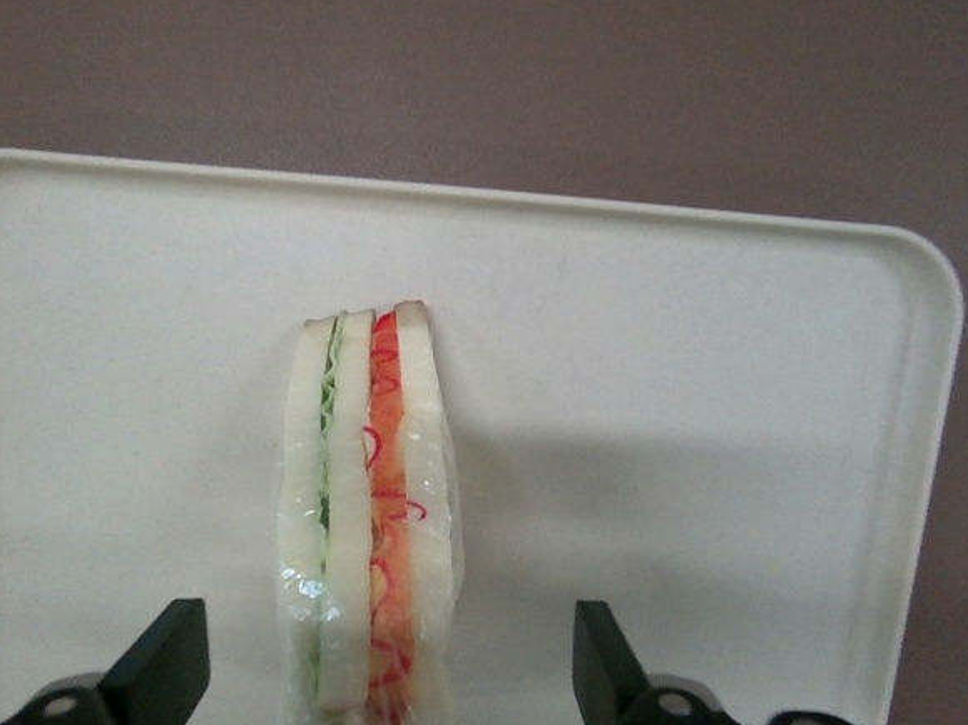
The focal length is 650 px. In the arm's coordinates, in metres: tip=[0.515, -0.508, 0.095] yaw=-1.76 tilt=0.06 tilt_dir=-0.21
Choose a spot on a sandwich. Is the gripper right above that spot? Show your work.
Sandwich: at (370, 530)
Spot straight below the gripper: (397, 606)
Gap right in the picture: about -0.007 m
Gap up in the picture: about 0.017 m
Picture right, in the arm's axes = (cos(yaw), sin(yaw)) = (cos(-1.76), sin(-1.76)) = (-0.188, -0.982)
Picture up, in the arm's axes = (-sin(yaw), cos(yaw)) = (0.982, -0.188)
Move = gap right * picture right + gap up * picture up = -0.007 * (-0.188, -0.982) + 0.017 * (0.982, -0.188) = (0.018, 0.004) m
New position = tip + move = (0.515, -0.508) + (0.018, 0.004) = (0.533, -0.504) m
Length of the move = sqrt(0.018^2 + 0.004^2) = 0.018 m
Lined up (within 0.02 m)? 0.018 < 0.02, so yes
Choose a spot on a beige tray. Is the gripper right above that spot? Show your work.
Beige tray: at (691, 431)
Spot straight below the gripper: (397, 606)
Gap right in the picture: about 0.107 m
Gap up in the picture: about 0.032 m
Picture right, in the arm's axes = (cos(yaw), sin(yaw)) = (cos(-1.76), sin(-1.76)) = (-0.188, -0.982)
Picture up, in the arm's axes = (-sin(yaw), cos(yaw)) = (0.982, -0.188)
Move = gap right * picture right + gap up * picture up = 0.107 * (-0.188, -0.982) + 0.032 * (0.982, -0.188) = (0.011, -0.111) m
New position = tip + move = (0.515, -0.508) + (0.011, -0.111) = (0.526, -0.619) m
Length of the move = sqrt(0.011^2 + (-0.111)^2) = 0.112 m
Lined up (within 0.02 m)? 0.112 >= 0.02, so no
